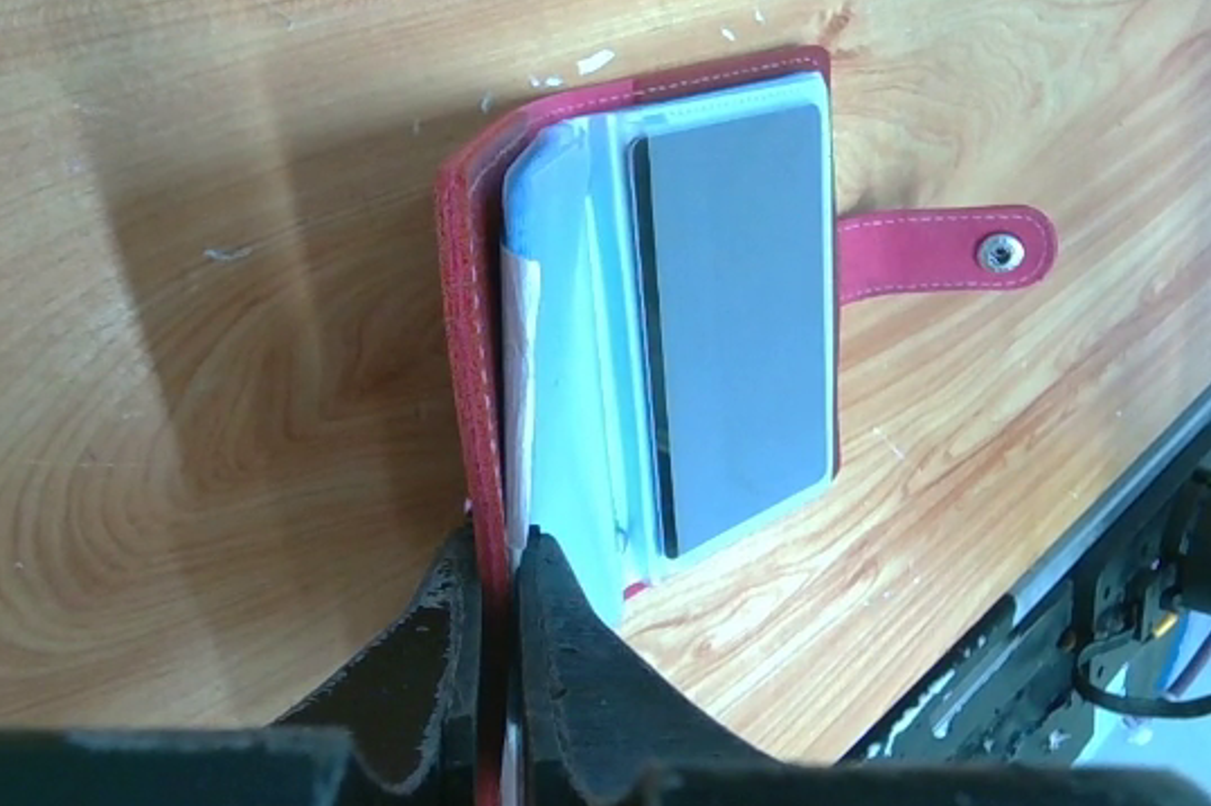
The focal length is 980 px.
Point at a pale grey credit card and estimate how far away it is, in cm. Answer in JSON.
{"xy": [730, 199], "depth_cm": 17.7}
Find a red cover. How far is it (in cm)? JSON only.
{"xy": [910, 251], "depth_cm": 23.2}
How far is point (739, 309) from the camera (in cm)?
18.5
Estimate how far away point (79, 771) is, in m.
0.033
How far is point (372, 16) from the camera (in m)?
0.147
